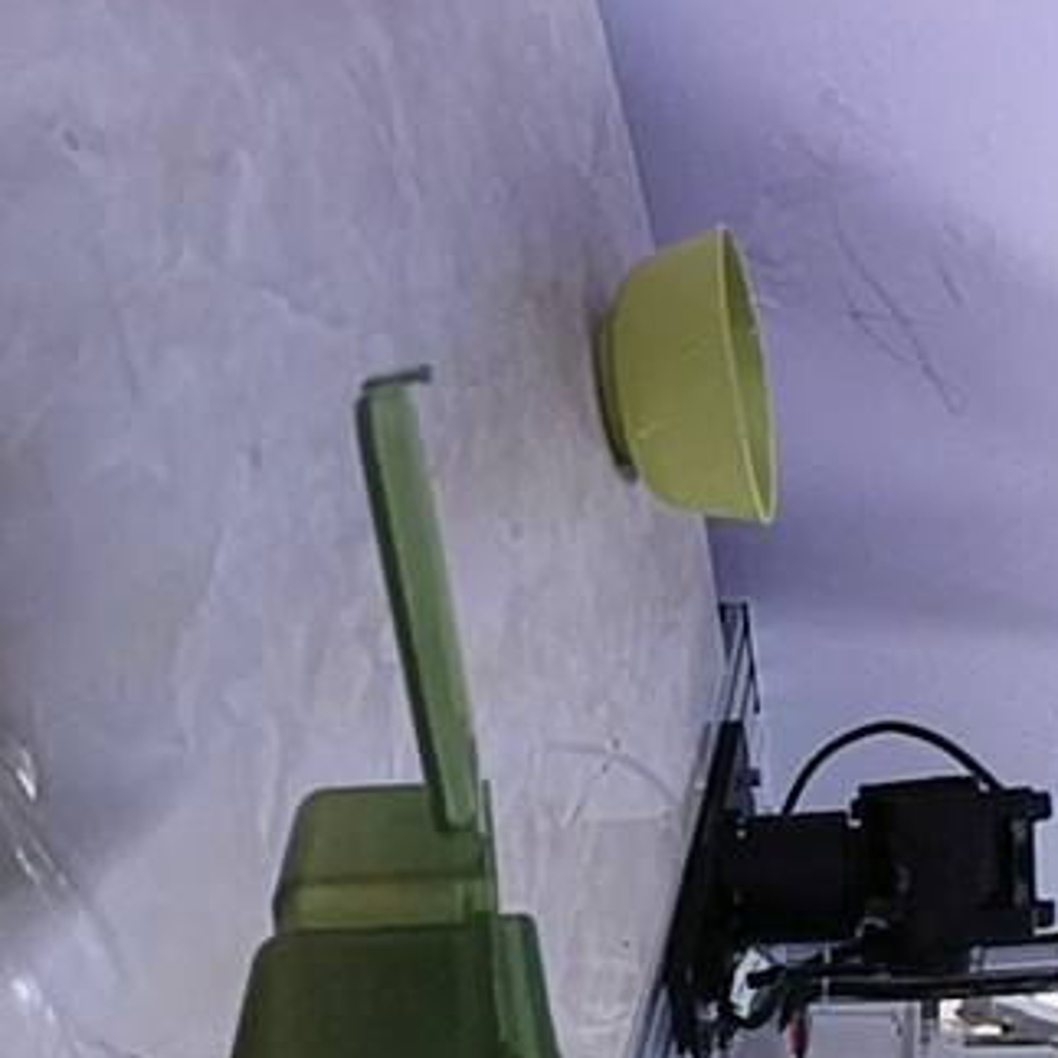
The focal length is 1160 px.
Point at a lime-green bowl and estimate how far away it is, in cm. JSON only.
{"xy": [682, 361], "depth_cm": 37.6}
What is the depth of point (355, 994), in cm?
8.2
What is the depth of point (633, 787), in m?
0.399
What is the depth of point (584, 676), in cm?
35.3
